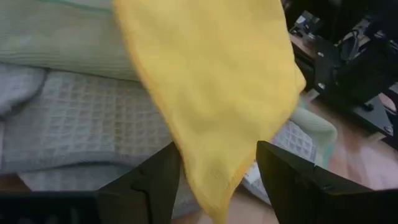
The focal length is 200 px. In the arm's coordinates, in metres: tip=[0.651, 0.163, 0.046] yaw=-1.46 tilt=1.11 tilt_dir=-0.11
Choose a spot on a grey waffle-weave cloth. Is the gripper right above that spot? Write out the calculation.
Grey waffle-weave cloth: pixel (75, 125)
Going straight down, the gripper lands at: (199, 166)
Gap right in the image ≈ -0.075 m
Gap up in the image ≈ 0.010 m
Image right, in the arm's axes = (cos(yaw), sin(yaw)) = (cos(-1.46), sin(-1.46)) = (0.111, -0.994)
Image up, in the arm's axes = (-sin(yaw), cos(yaw)) = (0.994, 0.111)
Move = gap right · image right + gap up · image up = -0.075 · (0.111, -0.994) + 0.010 · (0.994, 0.111) = (0.002, 0.076) m
Goal = tip + move = (0.651, 0.163) + (0.002, 0.076) = (0.653, 0.239) m
Distance to move = √(0.002² + 0.076²) = 0.076 m
Lined up (within 0.02 m)? 0.076 ≥ 0.02, so no
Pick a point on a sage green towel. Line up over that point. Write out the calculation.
Sage green towel: pixel (56, 43)
Going straight down, the gripper lands at: (199, 166)
Gap right in the image ≈ -0.106 m
Gap up in the image ≈ 0.063 m
Image right, in the arm's axes = (cos(yaw), sin(yaw)) = (cos(-1.46), sin(-1.46)) = (0.111, -0.994)
Image up, in the arm's axes = (-sin(yaw), cos(yaw)) = (0.994, 0.111)
Move = gap right · image right + gap up · image up = -0.106 · (0.111, -0.994) + 0.063 · (0.994, 0.111) = (0.051, 0.112) m
Goal = tip + move = (0.651, 0.163) + (0.051, 0.112) = (0.702, 0.275) m
Distance to move = √(0.051² + 0.112²) = 0.123 m
Lined up already (within 0.02 m)? 0.123 ≥ 0.02, so no
